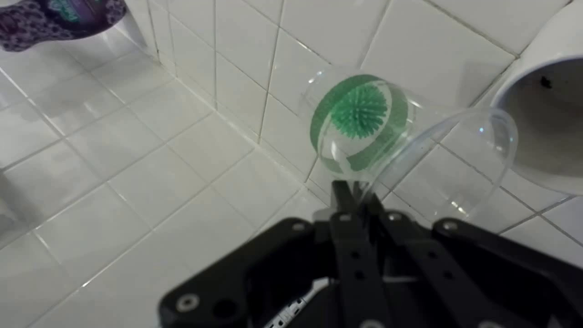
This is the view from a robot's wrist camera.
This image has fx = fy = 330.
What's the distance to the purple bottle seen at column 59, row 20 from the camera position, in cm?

57.0 centimetres

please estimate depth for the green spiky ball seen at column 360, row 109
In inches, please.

6.9 inches

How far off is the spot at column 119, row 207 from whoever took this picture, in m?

0.515 metres

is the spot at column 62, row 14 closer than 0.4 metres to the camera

No

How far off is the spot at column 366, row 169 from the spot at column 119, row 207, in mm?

469 millimetres

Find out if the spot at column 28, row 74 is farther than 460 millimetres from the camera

Yes

